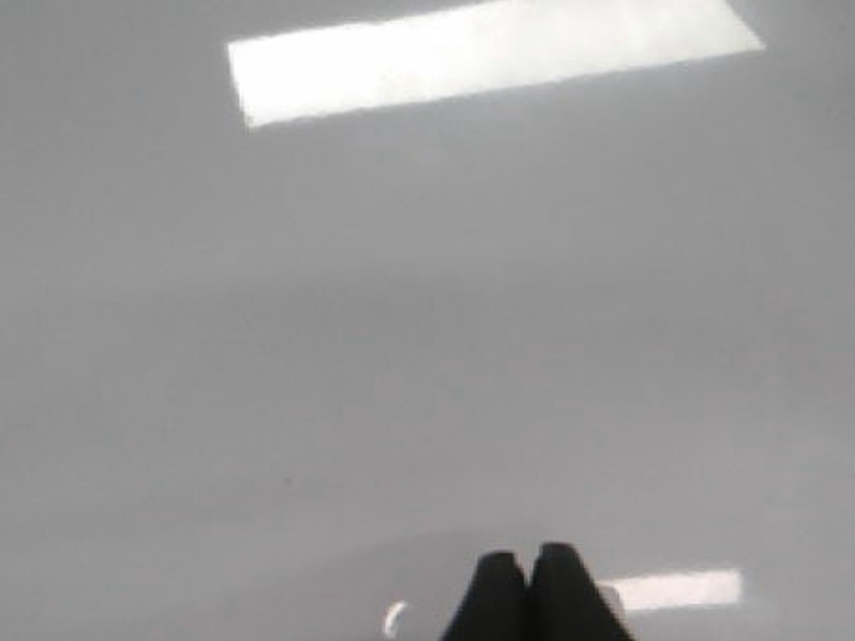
How far ahead along the tool axis is the point at (485, 316) from the TCP?
Still 4.4 cm.
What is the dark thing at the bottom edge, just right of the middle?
The gripper's fingers.
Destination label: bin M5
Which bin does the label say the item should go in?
M5
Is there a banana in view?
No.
What's the lateral misalignment of the point at (485, 316) relative to the jaws?
From here, 0.8 cm to the left.
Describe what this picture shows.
A smooth, glossy grey surface with bright light reflected in it, and a pair of dark gripper fingers poking in at the bottom edge.
